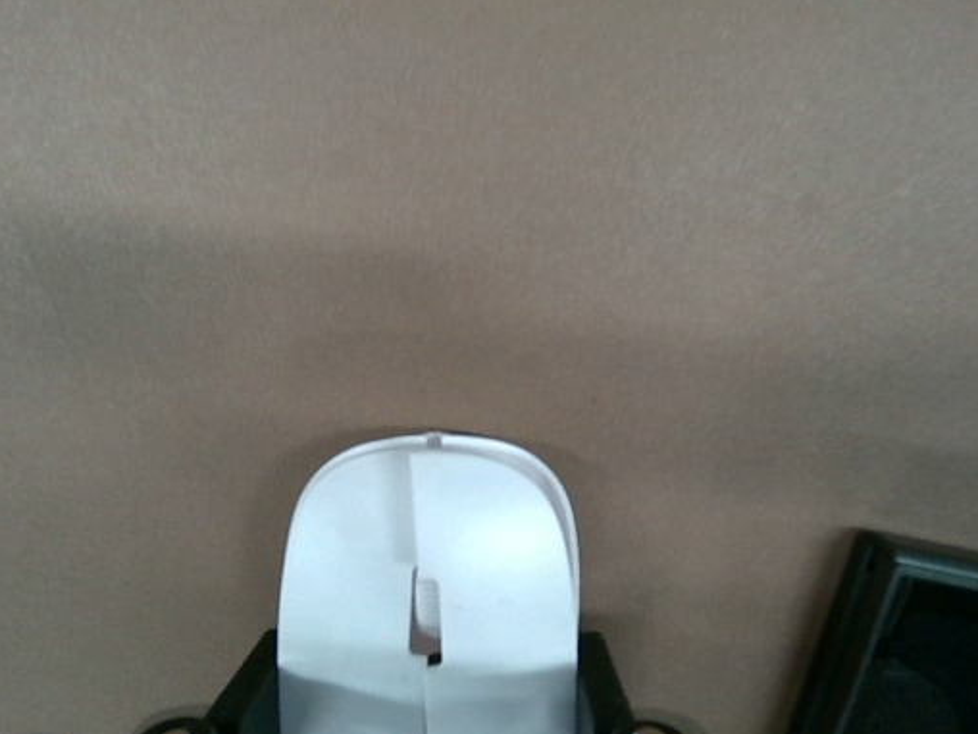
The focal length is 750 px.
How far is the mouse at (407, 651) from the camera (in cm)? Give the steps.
Physical size ~ 5.3 cm
Edge pixels: (278, 651), (576, 651)
Size in the image = 576 - 278 = 298 px
Depth = focal length * physical size / size in the image = 750 * 5.3 / 298 = 13.3 cm
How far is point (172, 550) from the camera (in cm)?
15.1
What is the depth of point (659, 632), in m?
0.153
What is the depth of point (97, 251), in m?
0.140
